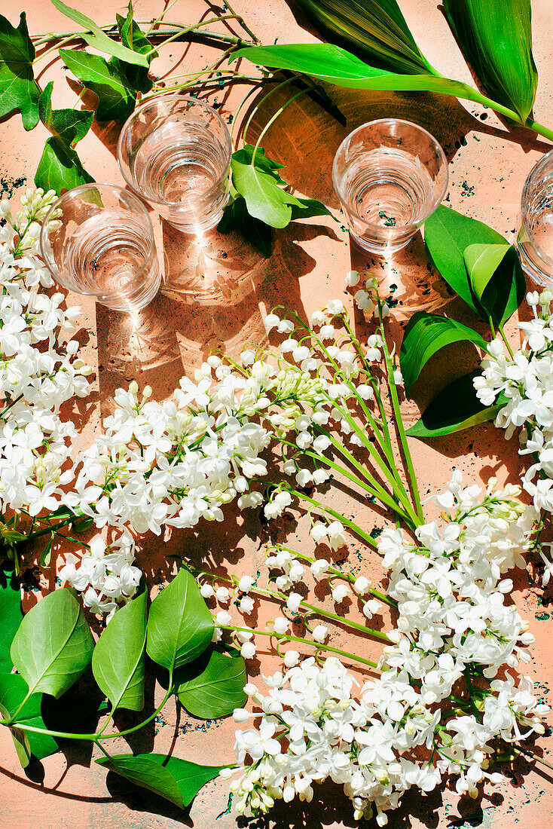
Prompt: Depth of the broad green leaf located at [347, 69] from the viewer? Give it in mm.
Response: Looks like 438 mm.

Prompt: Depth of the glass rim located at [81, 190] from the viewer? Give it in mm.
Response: Looks like 430 mm.

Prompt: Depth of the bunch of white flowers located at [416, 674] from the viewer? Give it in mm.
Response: Looks like 386 mm.

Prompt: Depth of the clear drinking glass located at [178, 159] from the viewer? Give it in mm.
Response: Looks like 453 mm.

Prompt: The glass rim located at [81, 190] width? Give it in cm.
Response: Around 6.2 cm across.

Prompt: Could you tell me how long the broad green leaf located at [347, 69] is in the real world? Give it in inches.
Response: It's about 5.3 in long.

